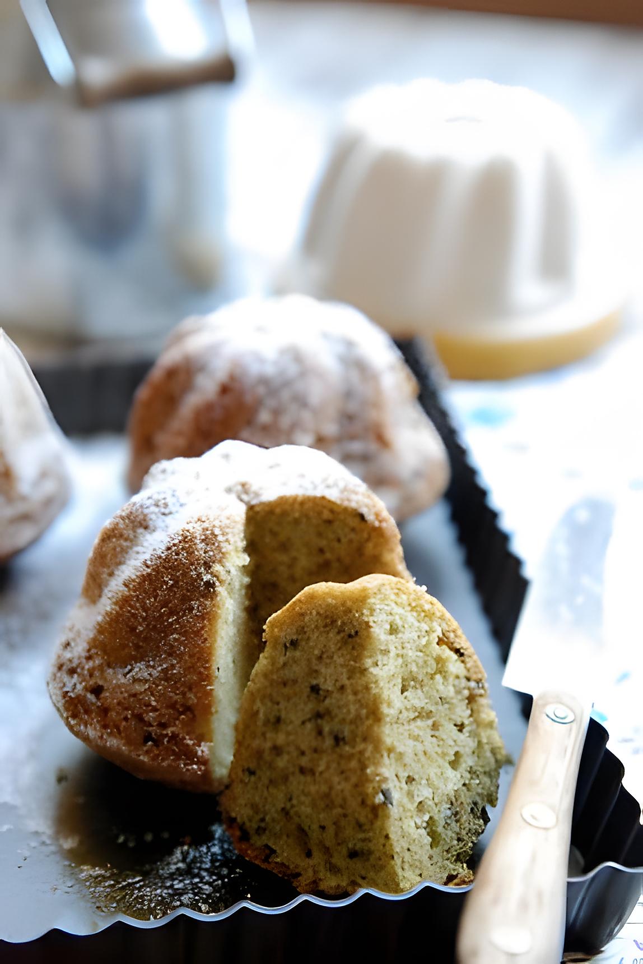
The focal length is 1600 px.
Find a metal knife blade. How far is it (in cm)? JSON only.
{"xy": [564, 607], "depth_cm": 44.3}
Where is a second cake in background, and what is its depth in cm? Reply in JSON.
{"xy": [290, 396], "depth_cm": 50.7}
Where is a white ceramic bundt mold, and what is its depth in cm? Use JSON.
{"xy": [464, 225], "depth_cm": 64.3}
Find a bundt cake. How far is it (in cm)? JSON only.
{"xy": [205, 600], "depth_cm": 41.5}
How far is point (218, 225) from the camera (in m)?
0.661
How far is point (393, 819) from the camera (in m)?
0.388
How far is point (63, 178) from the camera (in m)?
0.599
